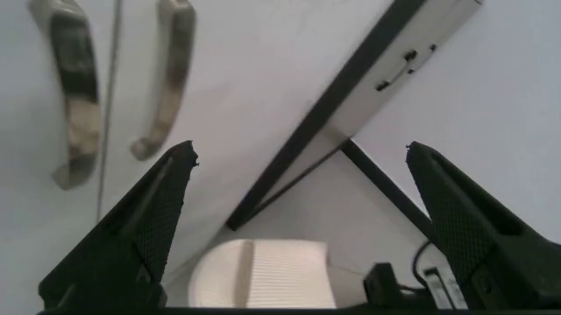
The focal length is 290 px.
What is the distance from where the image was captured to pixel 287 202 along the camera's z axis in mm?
1112
